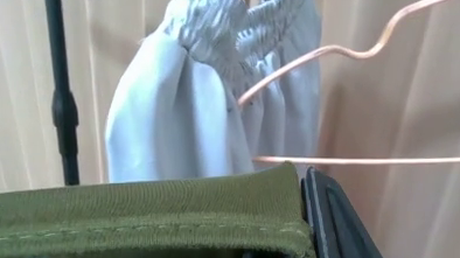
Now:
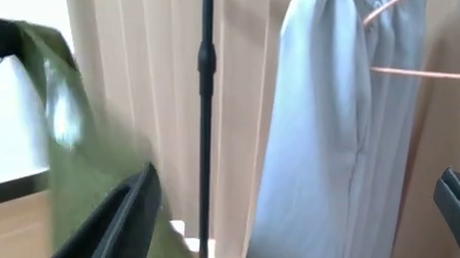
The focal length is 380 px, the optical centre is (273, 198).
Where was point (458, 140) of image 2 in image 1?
[362, 189]
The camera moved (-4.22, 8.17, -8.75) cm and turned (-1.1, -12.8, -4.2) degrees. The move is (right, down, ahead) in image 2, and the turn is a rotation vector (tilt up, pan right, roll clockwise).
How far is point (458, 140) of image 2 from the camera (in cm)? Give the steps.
Same point in image 1: (362, 189)
Lens distortion: small
Without the rotation = (362, 189) rotated by (1.1, 12.8, 4.2) degrees = (459, 191)
Shift in y = 191 - 140 = 51 px
Pixels from centre = 191 - 198 = -7 px
Depth = (focal length × move down - pixels from centre × move ahead) / shift = (380 × 8.17 - (-7) × (-8.75)) / 51 = (3104.6 - 61.25) / 51 = 3043.35 / 51 = 59.7 cm
